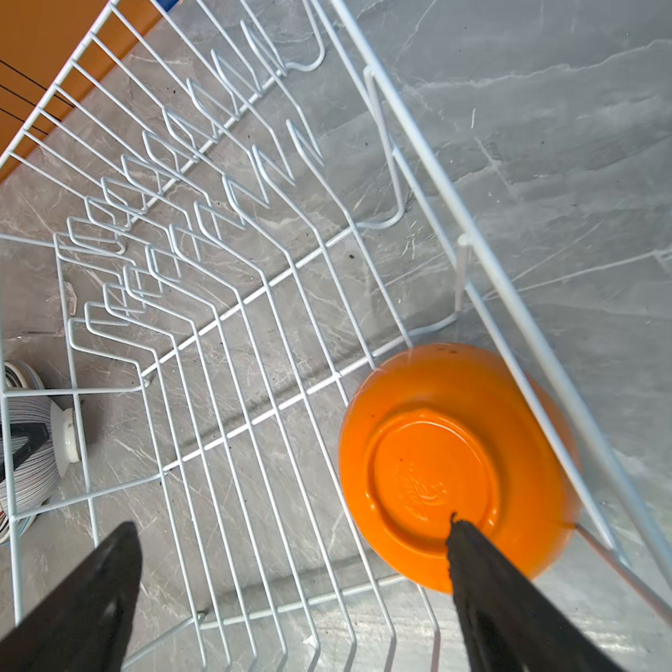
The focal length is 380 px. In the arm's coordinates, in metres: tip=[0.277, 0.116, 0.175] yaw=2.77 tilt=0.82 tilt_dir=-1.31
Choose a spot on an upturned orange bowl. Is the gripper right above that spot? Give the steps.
Upturned orange bowl: at (455, 465)
Going straight down, the gripper lands at: (392, 476)
Offset right in the image ≈ 0.026 m
Offset up in the image ≈ 0.007 m
Image right, in the arm's axes = (cos(yaw), sin(yaw)) = (cos(2.77), sin(2.77)) = (-0.932, 0.363)
Image up, in the arm's axes = (-sin(yaw), cos(yaw)) = (-0.363, -0.932)
Move = offset right · image right + offset up · image up = 0.026 · (-0.932, 0.363) + 0.007 · (-0.363, -0.932) = (-0.027, 0.003) m
Goal = tip + move = (0.277, 0.116) + (-0.027, 0.003) = (0.250, 0.119) m
Length of the move = √((-0.027)² + 0.003²) = 0.027 m
Lined up (within 0.02 m)? 0.027 ≥ 0.02, so no
